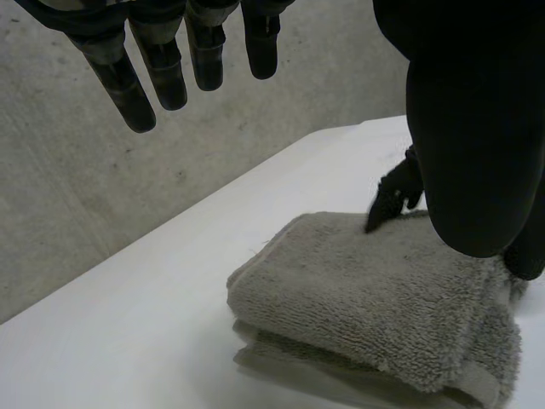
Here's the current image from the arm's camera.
> Looking at this photo, what's the depth of pixel (398, 106)?
Approximately 51.2 inches.
> Looking at this photo, what's the depth of pixel (125, 191)?
I'd estimate 26.5 inches.
> Which sits in front relative to the camera, pixel (54, 221) or pixel (258, 342)?
I'd say pixel (258, 342).
> Please tell me the depth of pixel (160, 154) as seen from the camera.
Around 28.1 inches.
